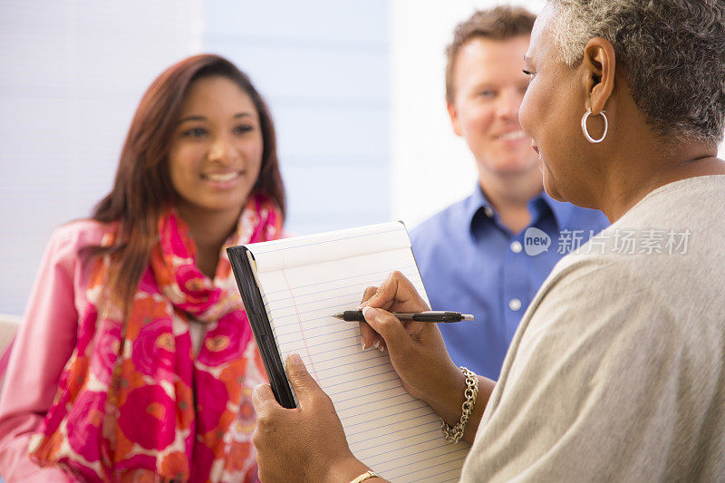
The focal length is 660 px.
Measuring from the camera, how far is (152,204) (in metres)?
1.89

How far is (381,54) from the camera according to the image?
527cm

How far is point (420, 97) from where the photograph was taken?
16.0ft

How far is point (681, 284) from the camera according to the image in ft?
2.01

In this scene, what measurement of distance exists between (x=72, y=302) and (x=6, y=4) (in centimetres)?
302

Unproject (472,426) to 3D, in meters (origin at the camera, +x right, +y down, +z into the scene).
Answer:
(0.16, 0.27, 0.96)

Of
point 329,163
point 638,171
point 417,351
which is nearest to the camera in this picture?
point 638,171

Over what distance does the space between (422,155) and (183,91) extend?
3.06m

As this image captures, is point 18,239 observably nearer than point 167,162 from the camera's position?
No

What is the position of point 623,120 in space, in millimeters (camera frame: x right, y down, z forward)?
(296, -137, 749)

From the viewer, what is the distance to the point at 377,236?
3.34ft

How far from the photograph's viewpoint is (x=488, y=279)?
154cm

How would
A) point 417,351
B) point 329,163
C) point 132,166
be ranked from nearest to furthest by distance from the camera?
point 417,351 → point 132,166 → point 329,163

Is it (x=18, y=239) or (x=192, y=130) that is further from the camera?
(x=18, y=239)

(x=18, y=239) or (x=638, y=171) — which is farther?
(x=18, y=239)

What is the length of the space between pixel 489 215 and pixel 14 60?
3487 millimetres

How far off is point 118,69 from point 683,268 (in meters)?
4.16

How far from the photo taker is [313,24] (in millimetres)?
5039

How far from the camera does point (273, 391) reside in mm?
895

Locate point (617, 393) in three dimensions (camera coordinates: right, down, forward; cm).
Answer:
(23, 14, 60)

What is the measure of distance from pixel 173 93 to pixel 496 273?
100cm

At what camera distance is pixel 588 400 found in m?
0.60

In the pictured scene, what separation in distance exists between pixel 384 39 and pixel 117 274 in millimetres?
3994
